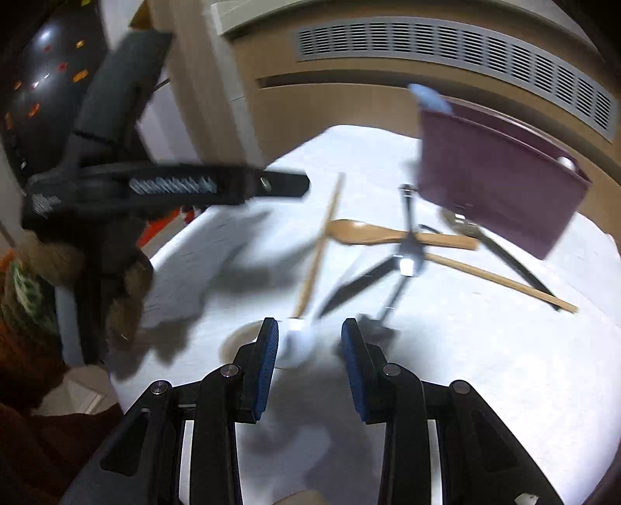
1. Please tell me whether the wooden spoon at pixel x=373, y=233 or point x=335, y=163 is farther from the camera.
Point x=335, y=163
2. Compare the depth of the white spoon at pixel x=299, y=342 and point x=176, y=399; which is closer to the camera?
Point x=176, y=399
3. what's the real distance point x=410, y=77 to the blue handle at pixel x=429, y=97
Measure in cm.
16.7 cm
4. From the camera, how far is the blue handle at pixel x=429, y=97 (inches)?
6.9 in
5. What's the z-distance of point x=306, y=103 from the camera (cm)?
43.6 cm
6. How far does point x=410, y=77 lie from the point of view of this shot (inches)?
10.7 in
